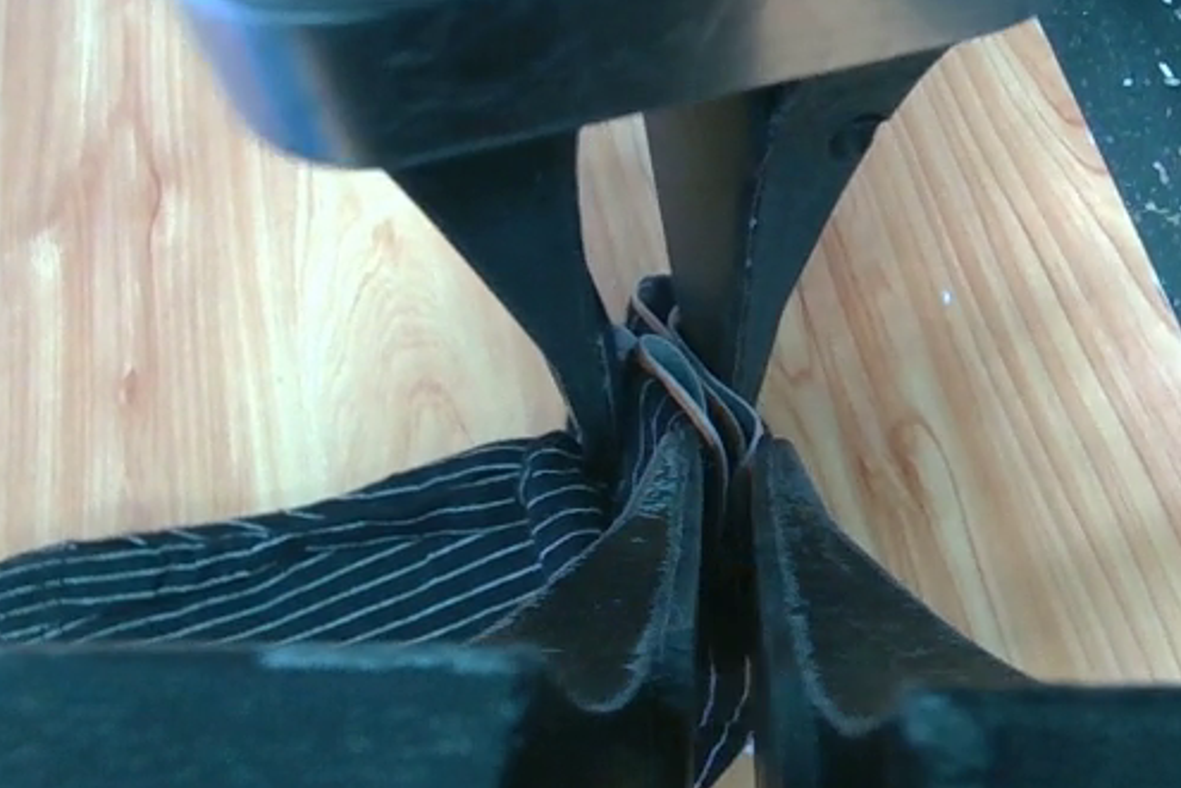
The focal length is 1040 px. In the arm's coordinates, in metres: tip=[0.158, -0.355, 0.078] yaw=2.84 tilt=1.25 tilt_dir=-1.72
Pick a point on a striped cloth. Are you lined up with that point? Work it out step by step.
Striped cloth: at (409, 557)
Spot straight below the gripper: (735, 462)
Offset right in the picture ≈ -0.103 m
Offset up in the picture ≈ -0.004 m
Picture right, in the arm's axes = (cos(yaw), sin(yaw)) = (cos(2.84), sin(2.84)) = (-0.955, 0.297)
Picture up, in the arm's axes = (-sin(yaw), cos(yaw)) = (-0.297, -0.955)
Move = offset right × picture right + offset up × picture up = -0.103 × (-0.955, 0.297) + (-0.004) × (-0.297, -0.955) = (0.100, -0.027) m
Target = tip + move = (0.158, -0.355) + (0.100, -0.027) = (0.258, -0.382) m
Distance to move = √(0.100² + (-0.027)²) = 0.104 m
Lined up (within 0.02 m)? 0.104 ≥ 0.02, so no
